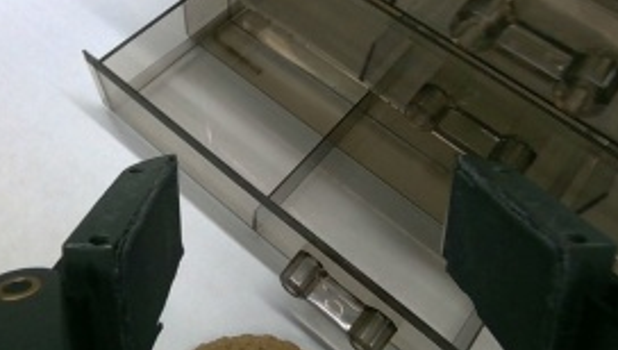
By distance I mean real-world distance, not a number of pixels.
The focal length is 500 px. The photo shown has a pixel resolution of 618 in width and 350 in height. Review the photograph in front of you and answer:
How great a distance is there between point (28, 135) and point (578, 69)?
177mm

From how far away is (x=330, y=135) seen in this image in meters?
0.185

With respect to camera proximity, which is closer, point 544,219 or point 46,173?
point 544,219

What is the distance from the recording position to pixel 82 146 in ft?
0.584

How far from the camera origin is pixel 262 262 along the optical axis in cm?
16.7

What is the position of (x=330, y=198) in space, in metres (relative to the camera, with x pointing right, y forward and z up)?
(0.007, 0.180, -0.009)

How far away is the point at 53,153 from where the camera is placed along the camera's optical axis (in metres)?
0.175

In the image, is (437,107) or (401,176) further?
(401,176)

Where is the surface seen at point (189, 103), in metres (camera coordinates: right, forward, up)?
(-0.047, 0.192, 0.028)

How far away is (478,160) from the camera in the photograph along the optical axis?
98 mm

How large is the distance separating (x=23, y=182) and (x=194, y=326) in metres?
0.081

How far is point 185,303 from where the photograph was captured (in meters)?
0.157

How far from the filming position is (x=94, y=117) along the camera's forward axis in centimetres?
18.4

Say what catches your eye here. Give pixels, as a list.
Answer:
- clear handle [337,305]

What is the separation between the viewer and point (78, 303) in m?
0.066

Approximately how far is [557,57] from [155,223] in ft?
0.287

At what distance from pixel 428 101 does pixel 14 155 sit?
14.6cm

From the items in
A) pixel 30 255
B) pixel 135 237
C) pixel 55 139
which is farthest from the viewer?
pixel 55 139
